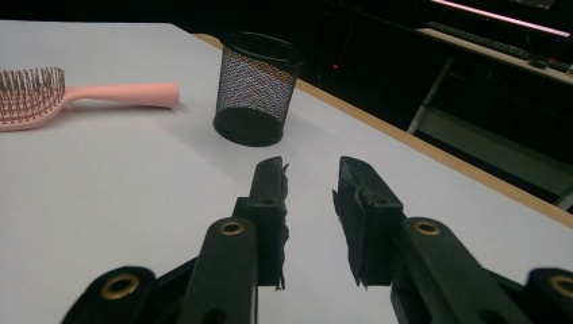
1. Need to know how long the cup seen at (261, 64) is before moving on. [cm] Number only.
12.7
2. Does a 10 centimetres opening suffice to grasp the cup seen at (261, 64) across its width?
Yes
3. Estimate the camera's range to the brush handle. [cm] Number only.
32.4
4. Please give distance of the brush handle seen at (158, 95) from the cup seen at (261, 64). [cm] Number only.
13.1
